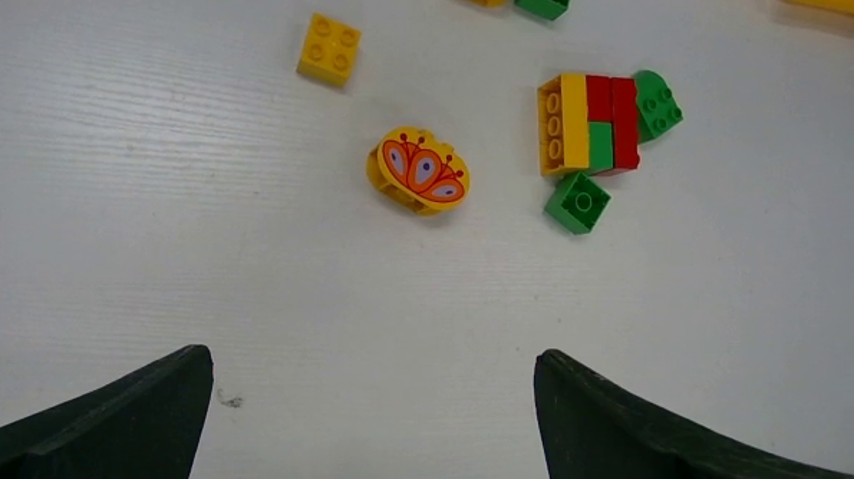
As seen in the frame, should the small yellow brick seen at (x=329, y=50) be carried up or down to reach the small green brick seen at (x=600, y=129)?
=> down
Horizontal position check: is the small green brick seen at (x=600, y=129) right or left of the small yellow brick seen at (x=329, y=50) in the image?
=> right
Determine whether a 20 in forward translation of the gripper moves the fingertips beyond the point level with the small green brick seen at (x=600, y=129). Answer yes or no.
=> Yes.
